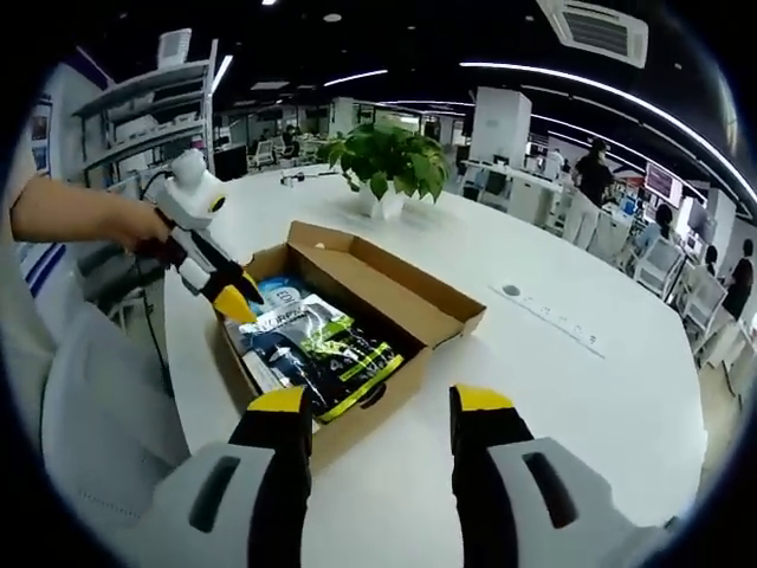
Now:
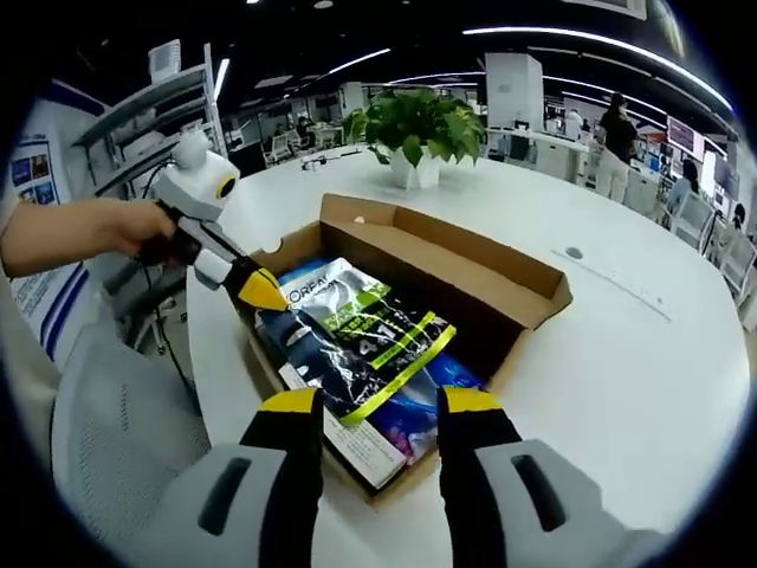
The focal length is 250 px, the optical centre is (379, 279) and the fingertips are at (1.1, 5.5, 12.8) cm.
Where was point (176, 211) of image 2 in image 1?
[173, 222]
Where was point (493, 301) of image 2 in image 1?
[408, 324]
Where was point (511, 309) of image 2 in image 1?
[420, 332]
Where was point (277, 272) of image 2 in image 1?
[247, 283]
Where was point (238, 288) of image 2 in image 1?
[213, 297]
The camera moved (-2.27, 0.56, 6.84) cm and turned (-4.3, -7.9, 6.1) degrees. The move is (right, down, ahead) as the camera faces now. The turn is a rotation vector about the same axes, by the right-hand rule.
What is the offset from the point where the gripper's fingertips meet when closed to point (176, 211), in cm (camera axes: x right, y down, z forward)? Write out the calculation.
In image 1: (173, 222)
Lens distortion: too large to triangulate
Depth by eye ≈ 16.6 cm
Right of the camera ≈ -18.7 cm
Down from the camera ≈ -6.3 cm
Offset = (right, down, depth) - fingertips = (-18.7, -6.3, 16.6) - (1.1, 5.5, 12.8) = (-19.8, -11.8, 3.8) cm
Between the fingers? no
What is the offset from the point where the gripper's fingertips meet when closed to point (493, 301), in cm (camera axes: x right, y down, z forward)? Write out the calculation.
In image 1: (408, 324)
Lens distortion: too large to triangulate
Depth by eye ≈ 19.0 cm
Right of the camera ≈ 9.4 cm
Down from the camera ≈ 1.8 cm
Offset = (right, down, depth) - fingertips = (9.4, 1.8, 19.0) - (1.1, 5.5, 12.8) = (8.3, -3.7, 6.2) cm
Between the fingers? no
